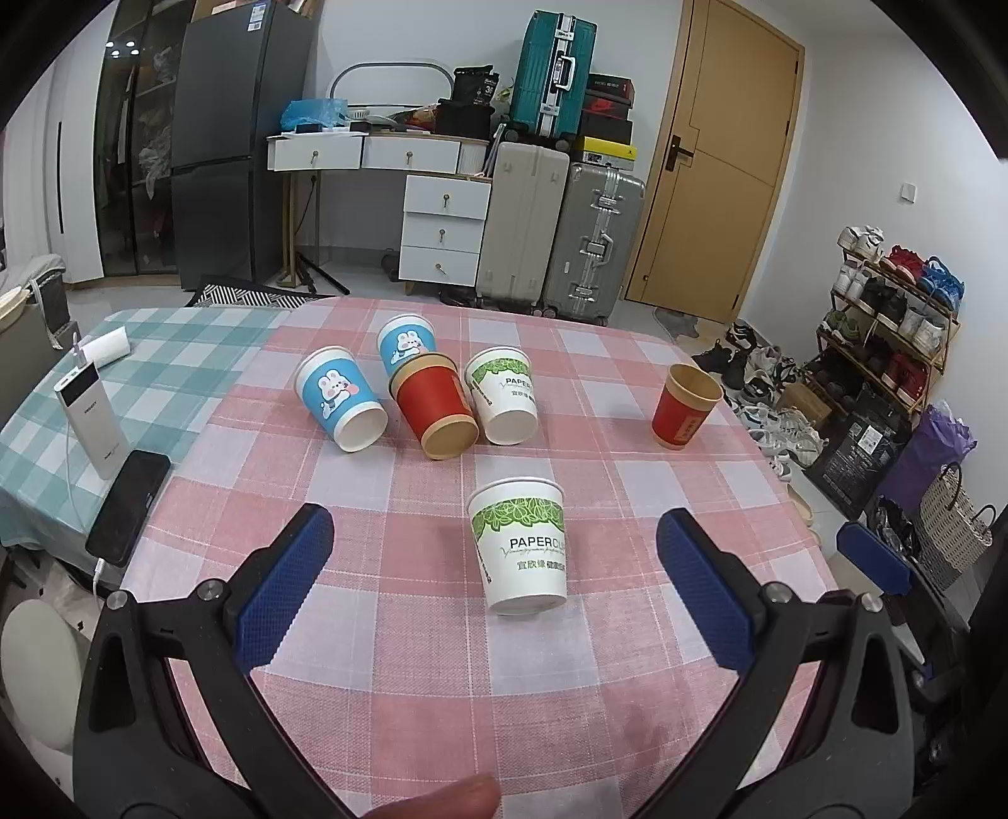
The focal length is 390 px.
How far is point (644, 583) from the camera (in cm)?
28.1
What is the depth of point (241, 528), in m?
0.254
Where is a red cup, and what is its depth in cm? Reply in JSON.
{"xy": [425, 388], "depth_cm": 35.4}
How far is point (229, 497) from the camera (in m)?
0.273
